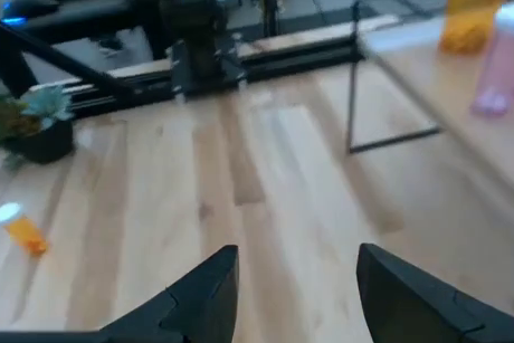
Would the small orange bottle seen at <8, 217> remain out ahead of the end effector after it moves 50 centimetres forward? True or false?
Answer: False
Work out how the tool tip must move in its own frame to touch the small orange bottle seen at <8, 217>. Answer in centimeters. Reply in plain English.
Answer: It's 26.7 centimetres to the left, 8.7 centimetres down and 23.0 centimetres forward in the gripper's frame.
